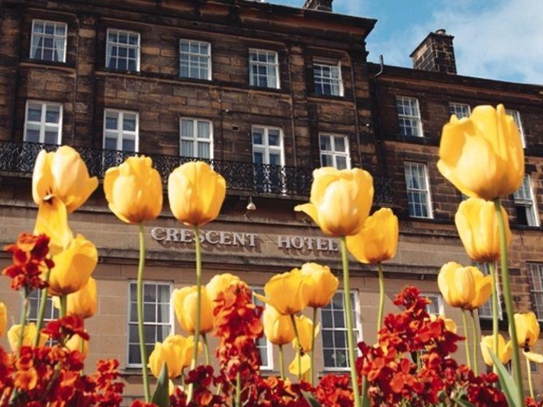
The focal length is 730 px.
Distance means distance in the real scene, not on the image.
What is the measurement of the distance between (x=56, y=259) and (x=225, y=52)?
780 inches

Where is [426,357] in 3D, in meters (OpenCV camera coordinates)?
(0.60, 0.59, 2.84)

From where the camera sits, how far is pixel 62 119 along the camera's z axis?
1923 cm

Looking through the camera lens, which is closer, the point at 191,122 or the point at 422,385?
the point at 422,385

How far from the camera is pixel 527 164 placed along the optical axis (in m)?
25.6

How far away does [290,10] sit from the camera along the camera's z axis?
22.4 metres

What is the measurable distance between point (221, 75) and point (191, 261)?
7.84 metres

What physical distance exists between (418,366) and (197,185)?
47.1 inches

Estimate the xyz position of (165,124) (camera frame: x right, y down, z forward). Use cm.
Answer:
(-291, -216, 2005)

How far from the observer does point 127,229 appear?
49.4ft

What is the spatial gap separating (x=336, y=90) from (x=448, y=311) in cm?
894

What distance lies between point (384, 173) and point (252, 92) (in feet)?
16.0

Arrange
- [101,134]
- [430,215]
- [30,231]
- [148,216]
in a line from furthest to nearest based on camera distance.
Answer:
[430,215] → [101,134] → [30,231] → [148,216]

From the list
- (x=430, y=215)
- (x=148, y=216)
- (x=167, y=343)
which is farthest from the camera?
(x=430, y=215)

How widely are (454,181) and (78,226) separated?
1326 centimetres

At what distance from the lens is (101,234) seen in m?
14.9

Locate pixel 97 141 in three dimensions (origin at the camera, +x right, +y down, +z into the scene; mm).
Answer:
(-4599, -1641, 19322)

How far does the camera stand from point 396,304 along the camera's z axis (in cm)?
334

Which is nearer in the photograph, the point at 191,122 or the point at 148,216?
the point at 148,216

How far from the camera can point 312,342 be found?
3.86m

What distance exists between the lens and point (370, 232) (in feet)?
10.5

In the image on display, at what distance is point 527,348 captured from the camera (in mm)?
4287

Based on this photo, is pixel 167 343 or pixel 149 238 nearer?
pixel 167 343
